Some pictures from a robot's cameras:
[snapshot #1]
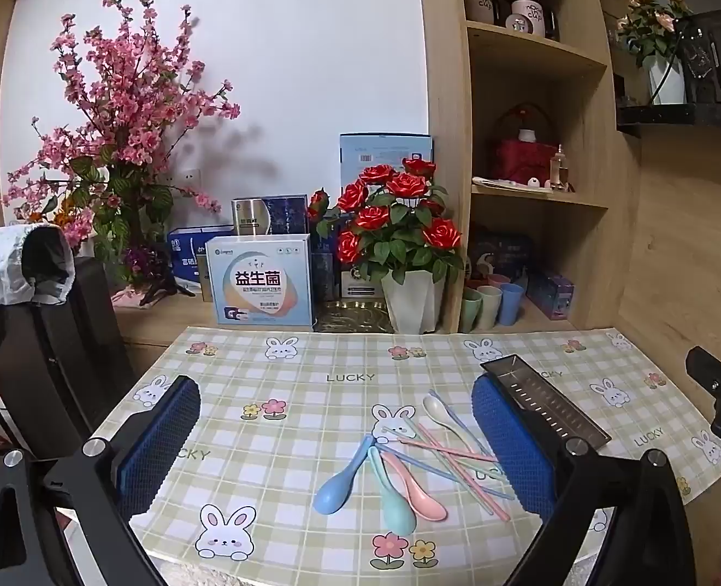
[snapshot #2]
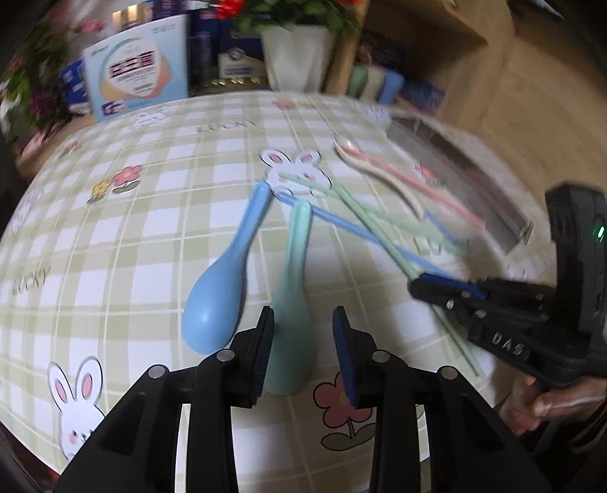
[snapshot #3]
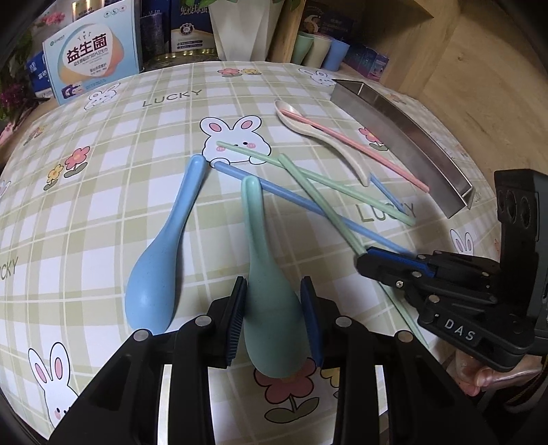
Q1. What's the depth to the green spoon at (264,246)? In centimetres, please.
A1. ~14.4 cm

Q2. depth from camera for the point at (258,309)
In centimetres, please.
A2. ~11.0 cm

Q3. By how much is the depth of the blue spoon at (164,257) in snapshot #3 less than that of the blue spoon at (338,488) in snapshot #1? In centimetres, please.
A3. 25.8 cm

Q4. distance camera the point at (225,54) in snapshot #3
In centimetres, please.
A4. ~36.3 cm

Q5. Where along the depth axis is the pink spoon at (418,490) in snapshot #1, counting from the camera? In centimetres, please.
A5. ~39.5 cm

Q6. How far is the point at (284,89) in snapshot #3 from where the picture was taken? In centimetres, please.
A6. ~29.5 cm

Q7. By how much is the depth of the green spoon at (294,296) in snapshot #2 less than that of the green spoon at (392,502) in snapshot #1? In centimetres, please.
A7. 22.1 cm

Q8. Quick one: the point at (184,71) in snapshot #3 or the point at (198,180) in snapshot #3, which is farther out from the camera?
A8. The point at (184,71) in snapshot #3

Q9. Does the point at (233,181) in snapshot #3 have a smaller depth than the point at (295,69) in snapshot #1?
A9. Yes

